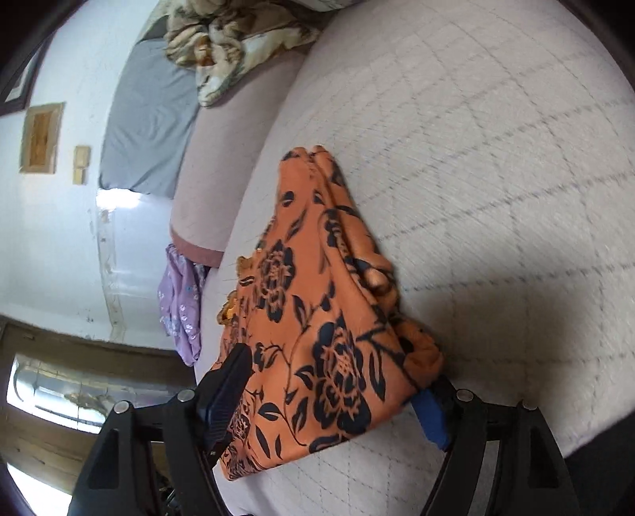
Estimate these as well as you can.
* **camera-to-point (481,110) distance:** 84 millimeters
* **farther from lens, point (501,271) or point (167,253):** Point (167,253)
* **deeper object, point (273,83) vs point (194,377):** Point (194,377)
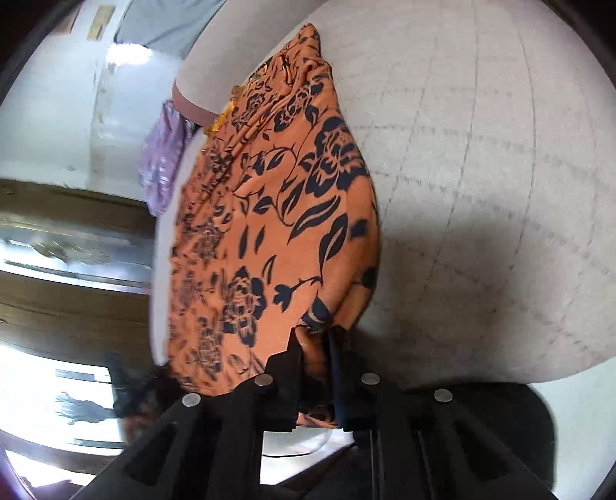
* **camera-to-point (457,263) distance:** 107 millimeters
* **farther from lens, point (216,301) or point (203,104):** Point (203,104)
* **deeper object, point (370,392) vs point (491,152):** Point (491,152)
